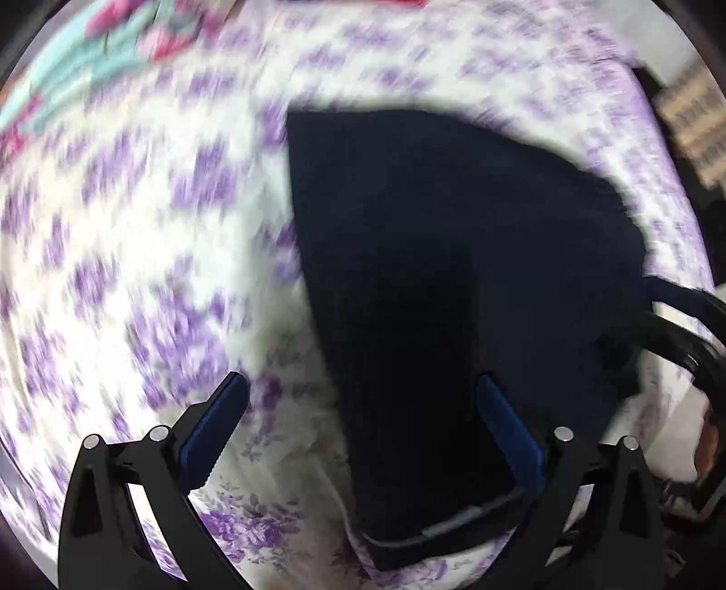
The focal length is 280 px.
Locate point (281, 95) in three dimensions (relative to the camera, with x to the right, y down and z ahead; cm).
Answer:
(-6.2, -15.8, 16.9)

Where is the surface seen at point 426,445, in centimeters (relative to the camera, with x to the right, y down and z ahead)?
(2.8, 6.2, 10.4)

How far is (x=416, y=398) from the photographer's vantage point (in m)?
0.107

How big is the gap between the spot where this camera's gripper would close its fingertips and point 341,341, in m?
0.026

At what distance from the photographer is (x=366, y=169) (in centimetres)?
12.4

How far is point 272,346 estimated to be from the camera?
12.6 centimetres

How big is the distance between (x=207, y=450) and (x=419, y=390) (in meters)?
0.083

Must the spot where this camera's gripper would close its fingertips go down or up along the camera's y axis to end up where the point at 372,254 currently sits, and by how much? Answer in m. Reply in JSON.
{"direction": "up", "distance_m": 0.053}

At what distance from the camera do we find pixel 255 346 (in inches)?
4.94

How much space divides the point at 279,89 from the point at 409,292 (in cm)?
19.3

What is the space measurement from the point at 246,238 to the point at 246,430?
97mm

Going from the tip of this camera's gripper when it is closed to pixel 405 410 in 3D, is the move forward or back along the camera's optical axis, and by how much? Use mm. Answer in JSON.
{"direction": "back", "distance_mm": 24}

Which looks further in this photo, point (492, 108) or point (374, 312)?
point (492, 108)

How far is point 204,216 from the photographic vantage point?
134 millimetres

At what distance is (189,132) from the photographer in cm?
14.3

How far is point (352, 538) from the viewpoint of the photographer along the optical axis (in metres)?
0.108

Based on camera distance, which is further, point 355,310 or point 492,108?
point 492,108

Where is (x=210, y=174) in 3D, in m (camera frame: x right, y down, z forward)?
(-0.091, -0.075, 0.140)

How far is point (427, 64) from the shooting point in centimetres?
20.1

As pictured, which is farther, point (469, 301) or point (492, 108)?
point (492, 108)

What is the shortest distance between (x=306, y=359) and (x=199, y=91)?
0.738ft

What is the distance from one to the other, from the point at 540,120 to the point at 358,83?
7.59 inches

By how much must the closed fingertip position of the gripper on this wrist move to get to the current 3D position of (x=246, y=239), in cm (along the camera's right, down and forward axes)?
(-6.0, -6.5, 0.5)

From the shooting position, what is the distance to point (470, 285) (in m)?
0.119

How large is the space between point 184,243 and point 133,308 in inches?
1.91
